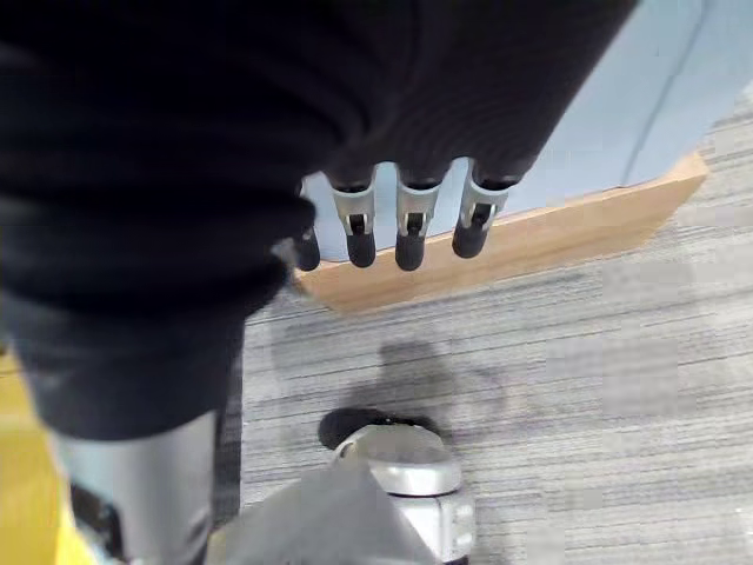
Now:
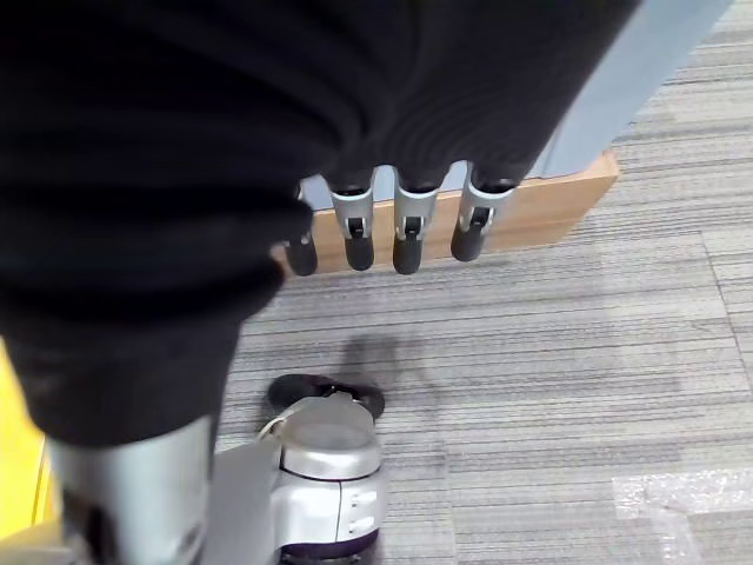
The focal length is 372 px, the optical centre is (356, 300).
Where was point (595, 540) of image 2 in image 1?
out of view
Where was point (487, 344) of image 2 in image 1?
[572, 366]
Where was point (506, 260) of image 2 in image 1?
[580, 273]
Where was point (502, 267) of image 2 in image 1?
[577, 281]
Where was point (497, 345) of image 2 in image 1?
[583, 367]
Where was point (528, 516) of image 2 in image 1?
[645, 557]
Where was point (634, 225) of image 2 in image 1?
[722, 221]
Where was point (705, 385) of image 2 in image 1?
out of view
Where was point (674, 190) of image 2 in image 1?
out of view
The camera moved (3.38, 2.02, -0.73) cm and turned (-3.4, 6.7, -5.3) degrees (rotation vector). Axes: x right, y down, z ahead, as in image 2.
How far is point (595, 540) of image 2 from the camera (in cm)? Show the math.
Match in image 1: out of view, so can't triangulate
Depth by eye ≈ 52.6 cm
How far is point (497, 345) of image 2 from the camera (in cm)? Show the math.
Match in image 1: (583, 367)
Lens distortion: small
Corrected for the turn = (583, 367) rotated by (3.4, -6.7, 5.3) degrees = (520, 358)
Disparity in x = 520 - 497 = 23 px
Pixels from centre = 520 - 356 = 164 px
Depth = (focal length · move right - pixels from centre · move ahead) / disparity = (372 · 3.38 - 164 · (-0.73)) / 23 = (1257.36 - (-119.72)) / 23 = 1377.08 / 23 = 59.9 cm
